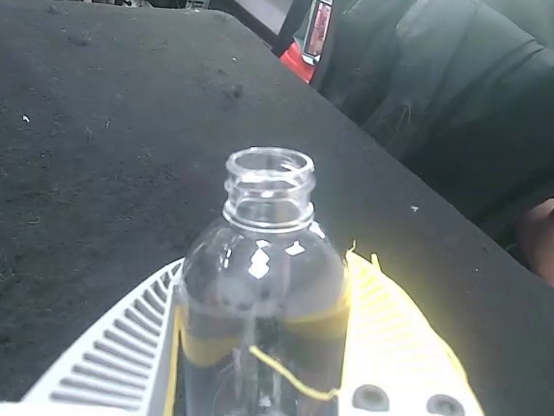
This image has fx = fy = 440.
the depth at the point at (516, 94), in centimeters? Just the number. 52.5
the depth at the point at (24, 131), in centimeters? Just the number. 27.2
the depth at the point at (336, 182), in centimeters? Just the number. 38.4
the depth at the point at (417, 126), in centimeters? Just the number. 58.7
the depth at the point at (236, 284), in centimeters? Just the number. 10.3
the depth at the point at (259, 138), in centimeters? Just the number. 37.7
